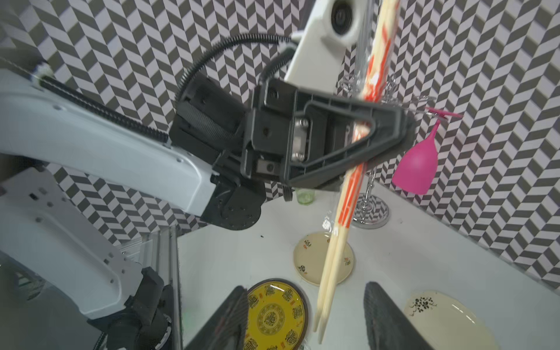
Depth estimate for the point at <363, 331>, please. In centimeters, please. approx. 37.7 cm
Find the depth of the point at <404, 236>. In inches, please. approx. 22.2 in
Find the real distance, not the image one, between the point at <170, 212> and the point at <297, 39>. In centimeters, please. approx. 61.7 cm
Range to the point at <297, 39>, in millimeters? approx. 162 mm
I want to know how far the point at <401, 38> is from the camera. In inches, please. approx. 21.3 in
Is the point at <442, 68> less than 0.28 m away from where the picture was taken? nope
